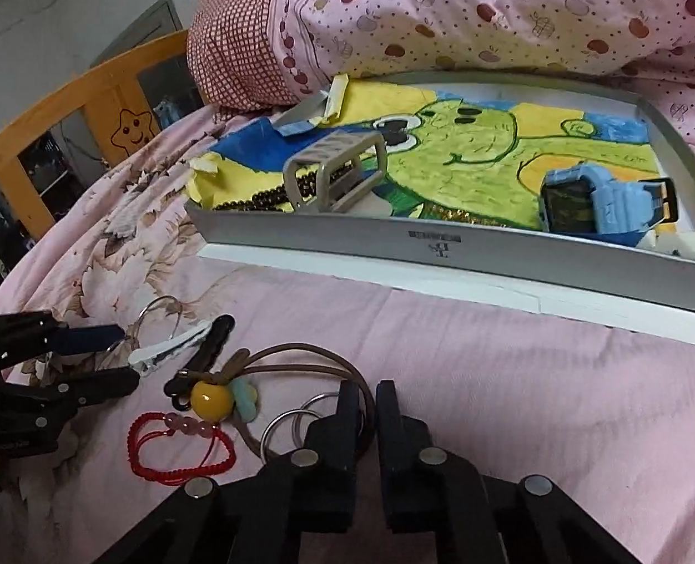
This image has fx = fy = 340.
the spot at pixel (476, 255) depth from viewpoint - 14 cm.
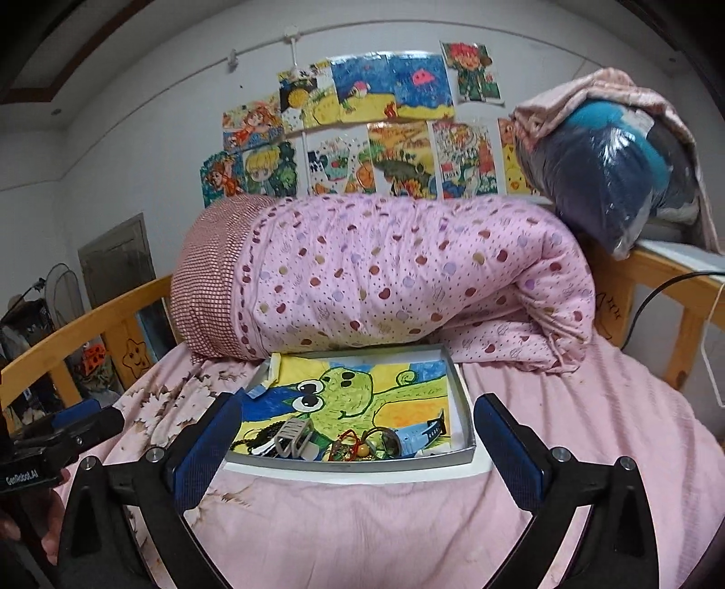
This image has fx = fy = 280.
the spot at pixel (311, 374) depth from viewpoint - 52 cm.
